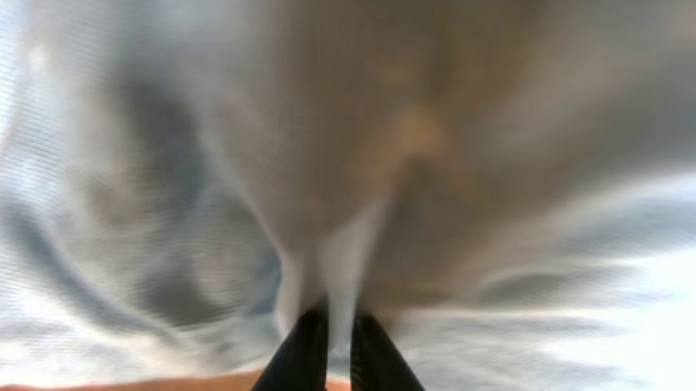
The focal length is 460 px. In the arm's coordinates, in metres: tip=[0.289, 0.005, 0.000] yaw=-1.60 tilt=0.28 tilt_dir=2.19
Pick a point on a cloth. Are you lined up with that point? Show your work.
Cloth: at (429, 120)
Where the gripper would land: (348, 296)
Offset right in the image ≈ 0.013 m
Offset up in the image ≈ 0.045 m
Image right, in the arm's axes = (cos(yaw), sin(yaw)) = (cos(-1.60), sin(-1.60)) = (-0.029, -1.000)
Image up, in the arm's axes = (-sin(yaw), cos(yaw)) = (1.000, -0.029)
Move = offset right × image right + offset up × image up = 0.013 × (-0.029, -1.000) + 0.045 × (1.000, -0.029) = (0.045, -0.014) m
Target = tip + move = (0.289, 0.005) + (0.045, -0.014) = (0.334, -0.009) m
Length of the move = √(0.045² + (-0.014)²) = 0.047 m
Lined up (within 0.02 m)? 0.047 ≥ 0.02, so no
